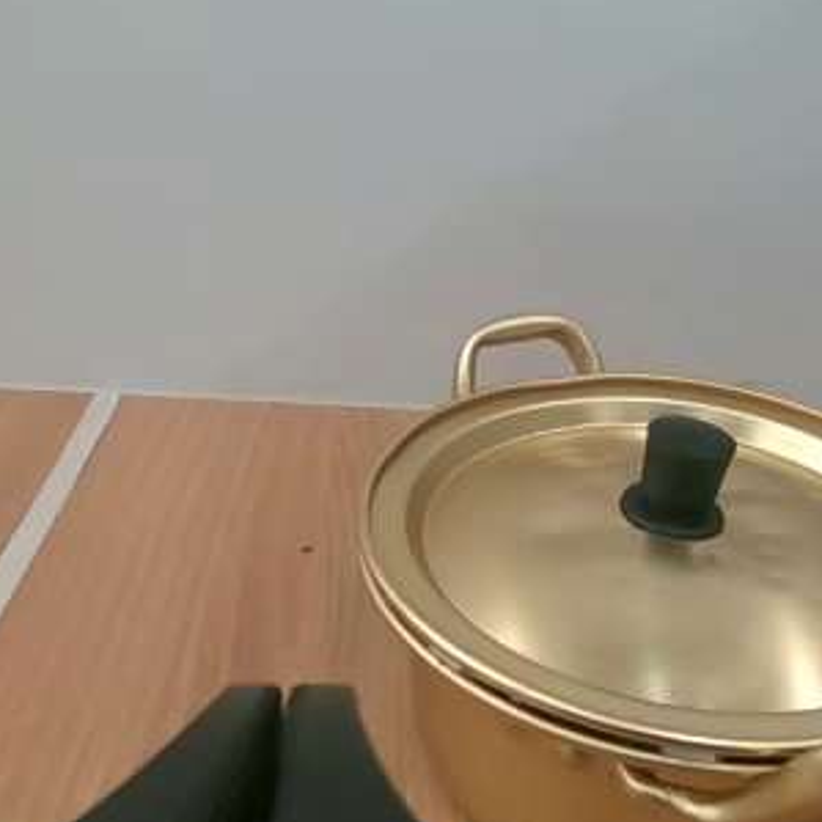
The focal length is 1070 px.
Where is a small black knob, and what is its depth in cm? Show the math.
Position in the image: (680, 479)
Opposite edges: (663, 538), (702, 420)
Size in pixels = sqrt((702 - 663)^2 + (538 - 420)^2) = 124 px
True size ≈ 3.2 cm
Distance from the camera = focal length * true size / size in pixels = 1070 * 3.2 / 124 = 27.6 cm
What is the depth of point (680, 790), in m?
0.226
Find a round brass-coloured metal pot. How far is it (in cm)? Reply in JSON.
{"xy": [603, 812], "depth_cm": 24.4}
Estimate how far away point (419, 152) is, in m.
0.437
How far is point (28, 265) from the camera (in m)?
0.469
